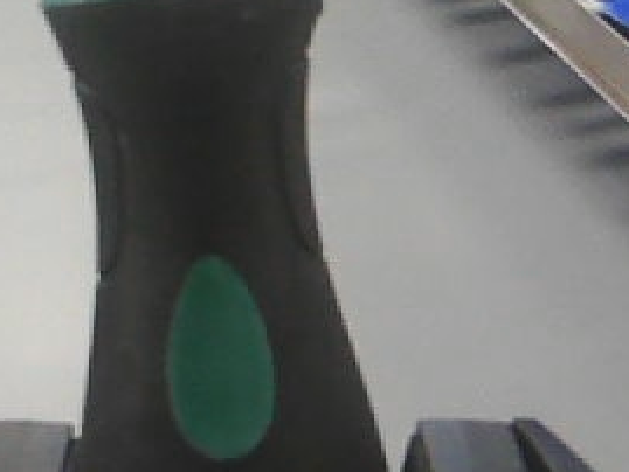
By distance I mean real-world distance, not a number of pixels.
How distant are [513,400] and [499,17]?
3.477ft

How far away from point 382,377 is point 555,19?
2.055 feet

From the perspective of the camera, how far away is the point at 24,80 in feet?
7.366

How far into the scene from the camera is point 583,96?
2.236 metres

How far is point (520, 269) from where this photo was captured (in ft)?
6.125

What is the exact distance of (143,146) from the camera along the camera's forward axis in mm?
105

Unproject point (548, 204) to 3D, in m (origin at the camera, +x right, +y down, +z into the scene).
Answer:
(0.396, -0.055, 1.992)

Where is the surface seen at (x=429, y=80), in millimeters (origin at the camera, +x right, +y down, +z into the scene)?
(223, -306, 2268)

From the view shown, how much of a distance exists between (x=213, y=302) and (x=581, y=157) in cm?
205.3

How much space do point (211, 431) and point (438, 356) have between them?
5.386ft

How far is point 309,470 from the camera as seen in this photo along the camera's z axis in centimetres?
10.3

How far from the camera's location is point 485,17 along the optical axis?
245.3cm

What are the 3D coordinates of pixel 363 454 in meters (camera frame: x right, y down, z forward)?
(0.004, 0.020, 0.107)

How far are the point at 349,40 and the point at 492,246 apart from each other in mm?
665

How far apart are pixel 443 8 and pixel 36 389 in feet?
4.226

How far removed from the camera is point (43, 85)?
2.239 meters

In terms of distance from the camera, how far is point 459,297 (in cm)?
181.7

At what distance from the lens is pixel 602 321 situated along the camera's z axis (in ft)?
5.865
